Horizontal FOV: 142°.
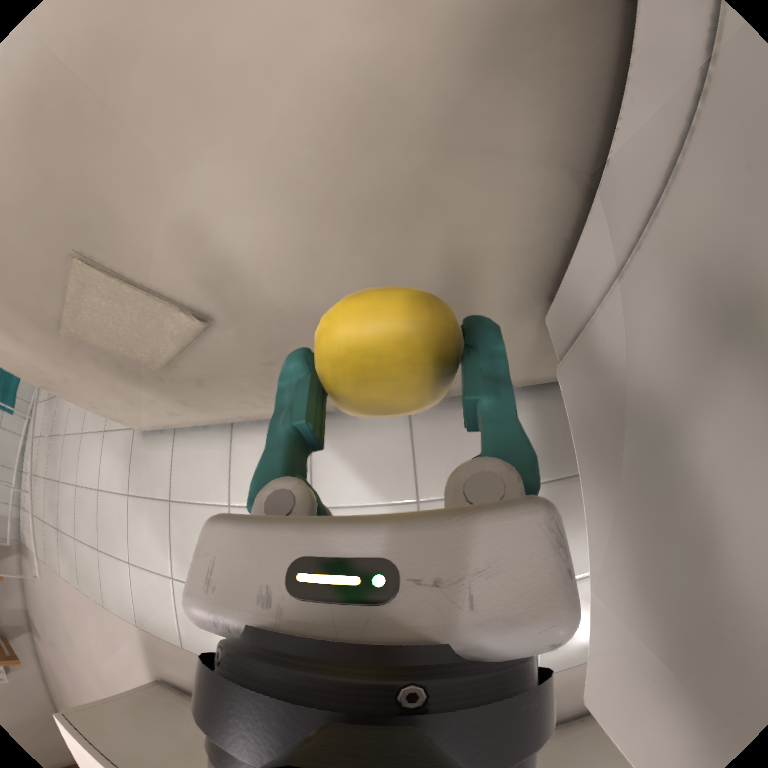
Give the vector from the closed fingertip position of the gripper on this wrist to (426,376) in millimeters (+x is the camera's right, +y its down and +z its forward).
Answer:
(11, 9, -26)

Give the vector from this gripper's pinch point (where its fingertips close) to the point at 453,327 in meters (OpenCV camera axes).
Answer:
(0.018, -0.005, -0.036)

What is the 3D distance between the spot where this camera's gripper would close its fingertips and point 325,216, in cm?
8.9

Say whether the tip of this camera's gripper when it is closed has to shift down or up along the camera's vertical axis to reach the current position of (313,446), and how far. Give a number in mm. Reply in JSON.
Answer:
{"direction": "down", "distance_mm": 33}

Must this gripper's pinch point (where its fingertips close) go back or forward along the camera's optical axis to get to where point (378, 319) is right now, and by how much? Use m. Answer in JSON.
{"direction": "back", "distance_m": 0.043}

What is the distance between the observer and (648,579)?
89 mm

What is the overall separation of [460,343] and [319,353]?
44 millimetres

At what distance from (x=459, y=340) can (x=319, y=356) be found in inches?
1.70

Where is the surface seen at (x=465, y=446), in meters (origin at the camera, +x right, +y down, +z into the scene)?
(0.111, 0.085, 0.405)

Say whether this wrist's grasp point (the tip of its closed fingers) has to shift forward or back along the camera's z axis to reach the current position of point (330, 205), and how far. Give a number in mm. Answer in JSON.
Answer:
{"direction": "forward", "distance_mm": 18}

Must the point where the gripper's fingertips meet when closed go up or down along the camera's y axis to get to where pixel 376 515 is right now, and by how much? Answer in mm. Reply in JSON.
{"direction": "down", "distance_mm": 35}

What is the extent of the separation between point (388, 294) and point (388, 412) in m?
0.058

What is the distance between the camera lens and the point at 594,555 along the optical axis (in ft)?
0.490

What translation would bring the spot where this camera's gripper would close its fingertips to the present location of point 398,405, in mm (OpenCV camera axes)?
(3, 20, -3)

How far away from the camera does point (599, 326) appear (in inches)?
5.50

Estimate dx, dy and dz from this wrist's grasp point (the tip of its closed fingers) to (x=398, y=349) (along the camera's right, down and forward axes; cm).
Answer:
(0.2, 0.2, -3.9)

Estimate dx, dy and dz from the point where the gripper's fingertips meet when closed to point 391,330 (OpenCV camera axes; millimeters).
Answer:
(0, -3, -42)

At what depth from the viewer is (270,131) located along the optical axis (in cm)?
9.6

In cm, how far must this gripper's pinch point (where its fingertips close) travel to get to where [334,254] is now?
9.1

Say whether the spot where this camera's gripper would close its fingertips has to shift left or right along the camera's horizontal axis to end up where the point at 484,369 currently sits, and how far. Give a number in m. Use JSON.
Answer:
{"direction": "right", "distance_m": 0.029}
